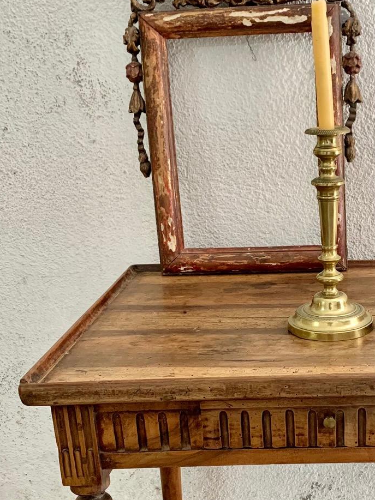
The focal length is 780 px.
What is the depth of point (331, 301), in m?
1.310
